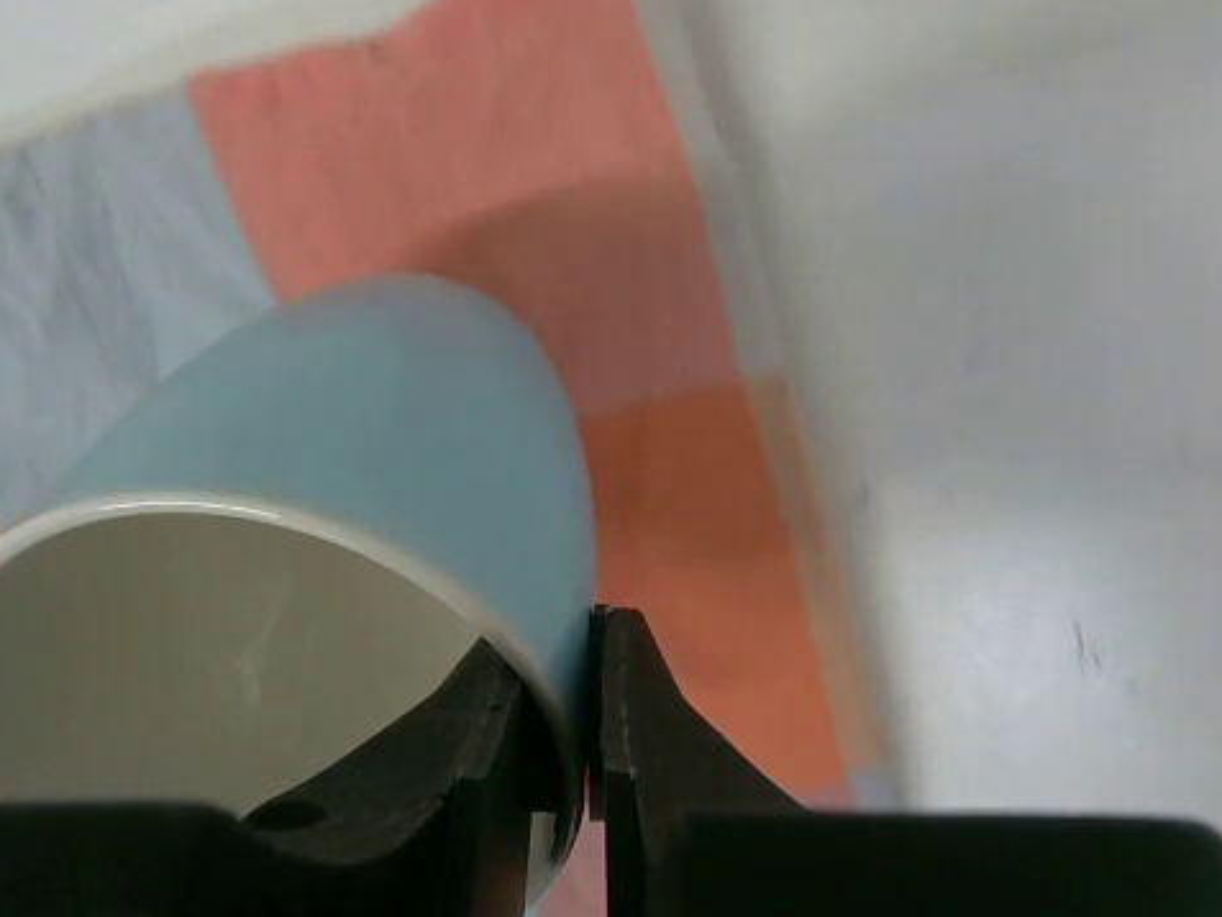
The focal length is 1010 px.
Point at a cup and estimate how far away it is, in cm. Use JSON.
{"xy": [347, 498], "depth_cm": 11.8}
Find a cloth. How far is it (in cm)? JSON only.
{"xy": [518, 144], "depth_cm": 22.7}
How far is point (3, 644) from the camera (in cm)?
13.5
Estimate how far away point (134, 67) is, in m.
0.234
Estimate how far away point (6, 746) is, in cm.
13.7
